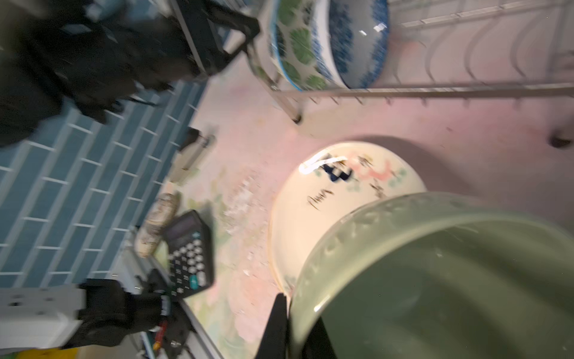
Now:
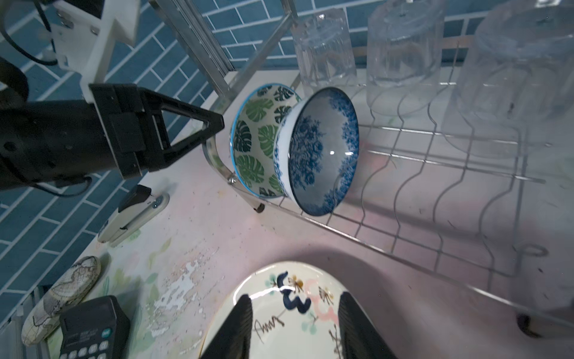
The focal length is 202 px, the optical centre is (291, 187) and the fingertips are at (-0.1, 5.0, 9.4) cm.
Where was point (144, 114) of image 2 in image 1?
[206, 17]
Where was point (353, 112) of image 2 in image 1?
out of view
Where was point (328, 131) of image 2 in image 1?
[356, 14]
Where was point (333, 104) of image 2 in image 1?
out of view
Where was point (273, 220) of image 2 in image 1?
[310, 129]
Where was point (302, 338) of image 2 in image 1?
[349, 197]
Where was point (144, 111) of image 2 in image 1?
[206, 14]
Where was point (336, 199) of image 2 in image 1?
[371, 79]
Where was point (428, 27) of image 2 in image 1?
out of view
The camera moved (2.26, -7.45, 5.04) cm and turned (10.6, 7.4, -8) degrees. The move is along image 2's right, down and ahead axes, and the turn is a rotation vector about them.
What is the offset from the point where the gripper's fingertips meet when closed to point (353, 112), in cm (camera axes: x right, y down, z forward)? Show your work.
Match in image 1: out of view, so can't triangulate
Estimated depth ~ 22.2 cm
Right of the camera ~ 6.8 cm
Down from the camera ~ -7.7 cm
From the fingertips = (right, down, depth) - fingertips = (6.8, -7.7, 22.2) - (-0.1, 5.0, 9.4) = (6.9, -12.7, 12.8) cm
Between the fingers? no
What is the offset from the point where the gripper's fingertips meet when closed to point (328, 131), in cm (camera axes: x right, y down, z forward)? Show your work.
Match in image 1: (356, 14)
Lens distortion: small, but non-square pixels can throw off triangulation
Estimated depth ~ 23.3 cm
Right of the camera ~ 4.2 cm
Down from the camera ~ -6.0 cm
From the fingertips = (right, down, depth) - fingertips = (4.2, -6.0, 23.3) - (-0.1, 5.0, 9.4) = (4.3, -11.0, 13.9) cm
Between the fingers? no
